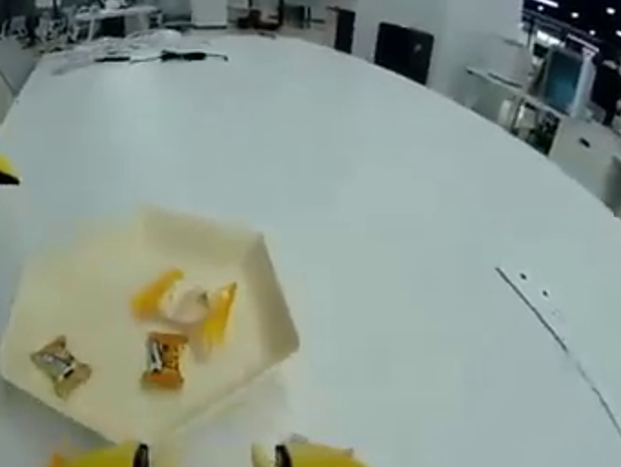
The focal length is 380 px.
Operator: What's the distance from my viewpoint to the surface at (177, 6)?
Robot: The surface at (177, 6) lies at roughly 203.6 inches from the camera.
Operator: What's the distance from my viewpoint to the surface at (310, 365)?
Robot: The surface at (310, 365) lies at roughly 10.2 inches from the camera.
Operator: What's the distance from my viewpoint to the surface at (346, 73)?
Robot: The surface at (346, 73) lies at roughly 43.9 inches from the camera.
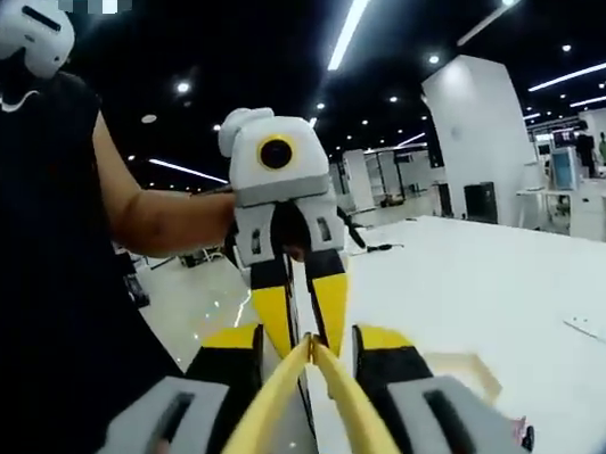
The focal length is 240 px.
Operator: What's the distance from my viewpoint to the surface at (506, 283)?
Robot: The surface at (506, 283) lies at roughly 20.6 inches from the camera.
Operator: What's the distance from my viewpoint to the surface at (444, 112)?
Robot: The surface at (444, 112) lies at roughly 105.7 inches from the camera.
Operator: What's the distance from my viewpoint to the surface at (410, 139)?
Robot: The surface at (410, 139) lies at roughly 194.6 inches from the camera.
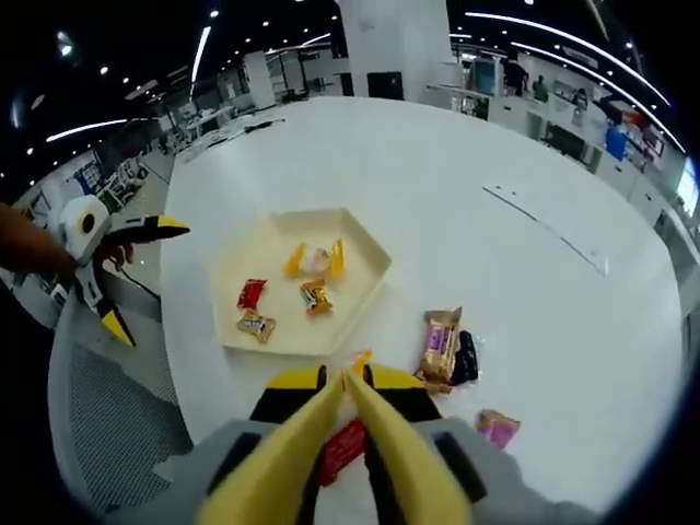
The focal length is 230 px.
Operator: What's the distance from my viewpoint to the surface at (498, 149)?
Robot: The surface at (498, 149) lies at roughly 19.4 inches from the camera.
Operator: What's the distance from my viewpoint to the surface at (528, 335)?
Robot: The surface at (528, 335) lies at roughly 7.2 inches from the camera.
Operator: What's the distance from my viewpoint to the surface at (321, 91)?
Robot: The surface at (321, 91) lies at roughly 178.1 inches from the camera.
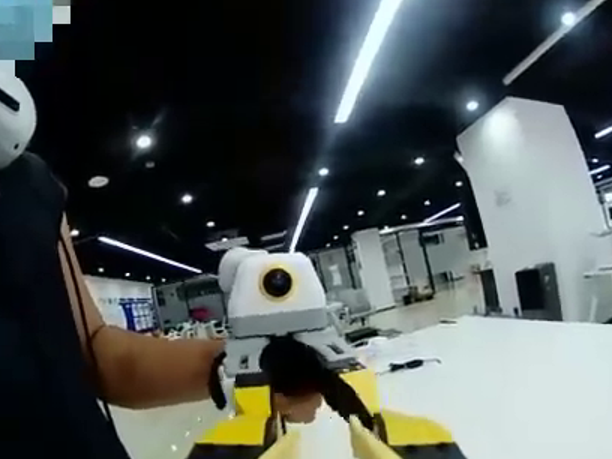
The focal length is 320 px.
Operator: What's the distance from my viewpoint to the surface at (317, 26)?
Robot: The surface at (317, 26) lies at roughly 76.2 inches from the camera.
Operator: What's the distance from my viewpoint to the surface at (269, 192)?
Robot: The surface at (269, 192) lies at roughly 177.1 inches from the camera.
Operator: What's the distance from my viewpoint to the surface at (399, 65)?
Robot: The surface at (399, 65) lies at roughly 94.5 inches from the camera.
